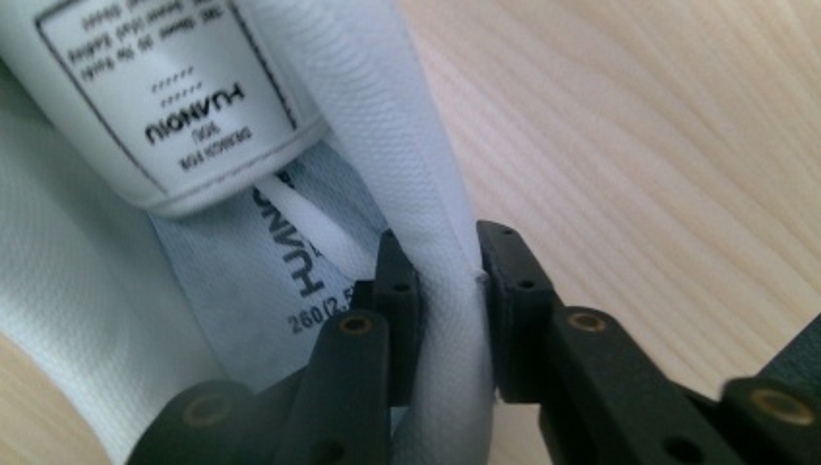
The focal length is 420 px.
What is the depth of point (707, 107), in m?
0.158
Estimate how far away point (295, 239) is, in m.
0.134
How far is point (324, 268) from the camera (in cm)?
12.4
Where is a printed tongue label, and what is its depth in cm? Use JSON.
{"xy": [167, 66], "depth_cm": 8.0}
